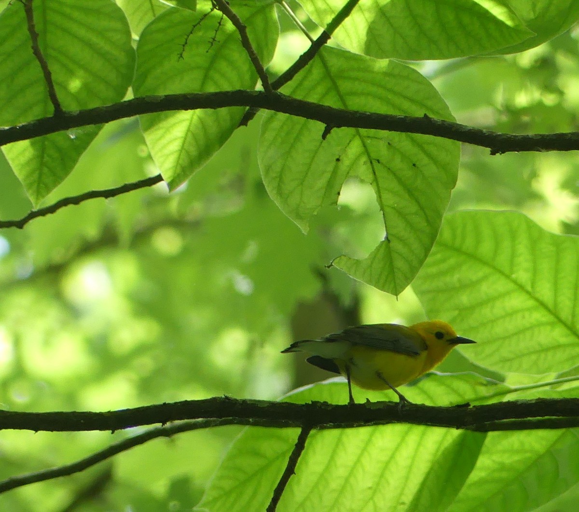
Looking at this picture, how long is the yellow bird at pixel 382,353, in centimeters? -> 13.9 cm
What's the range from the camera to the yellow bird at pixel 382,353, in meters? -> 0.781 m
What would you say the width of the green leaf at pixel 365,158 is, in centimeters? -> 12.7 cm
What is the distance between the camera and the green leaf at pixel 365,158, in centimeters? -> 60.2 cm
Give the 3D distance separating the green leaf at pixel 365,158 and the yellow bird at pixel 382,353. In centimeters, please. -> 22.0 cm
